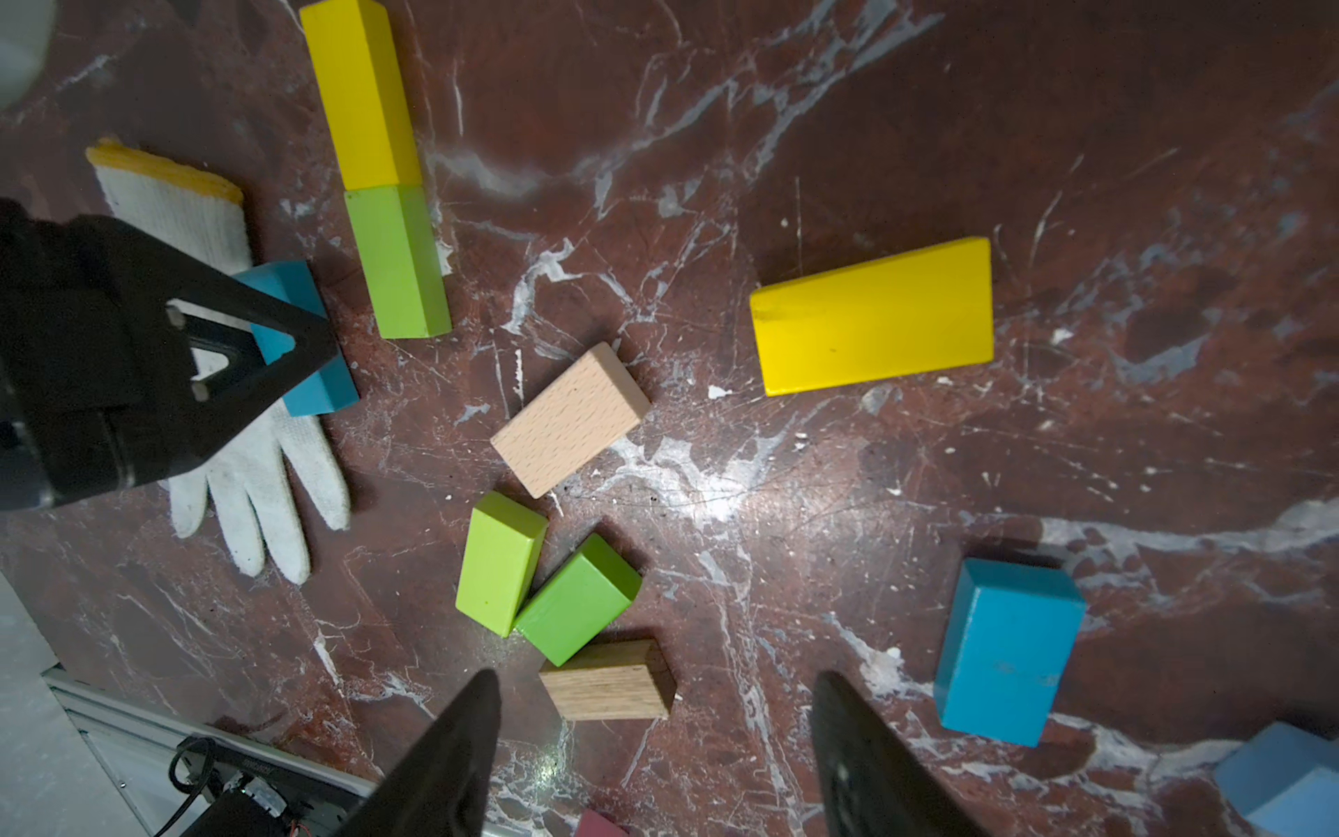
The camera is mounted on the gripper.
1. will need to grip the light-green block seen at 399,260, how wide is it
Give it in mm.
Approximately 28 mm.
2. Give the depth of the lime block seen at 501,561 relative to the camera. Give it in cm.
Approximately 20.6 cm.
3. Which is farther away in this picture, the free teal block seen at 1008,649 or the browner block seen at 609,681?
The browner block.
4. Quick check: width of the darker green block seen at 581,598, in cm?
Approximately 3.1 cm.
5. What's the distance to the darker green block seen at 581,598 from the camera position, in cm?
Approximately 19.9 cm.
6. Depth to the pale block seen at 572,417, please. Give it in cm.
Approximately 17.1 cm.
